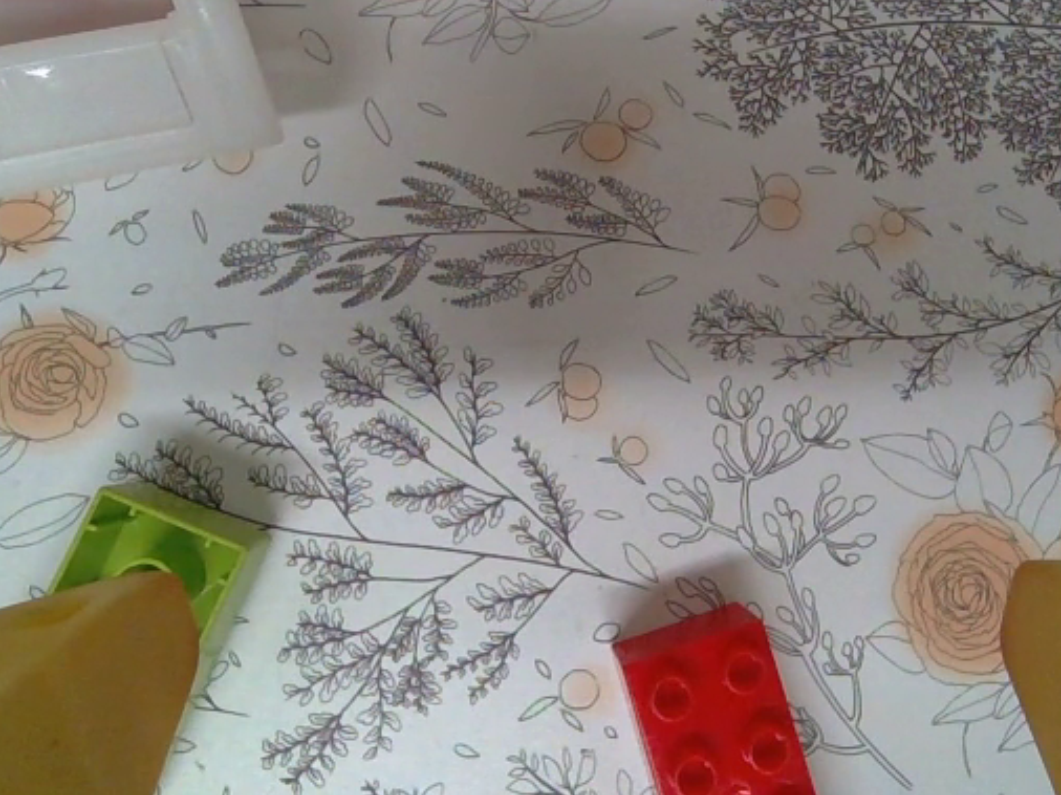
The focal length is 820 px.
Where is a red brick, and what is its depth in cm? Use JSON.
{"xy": [724, 720], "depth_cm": 16.8}
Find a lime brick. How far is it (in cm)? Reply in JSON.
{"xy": [147, 552], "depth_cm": 17.0}
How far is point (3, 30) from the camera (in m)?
0.19
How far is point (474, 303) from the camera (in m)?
0.20
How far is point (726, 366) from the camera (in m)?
0.20
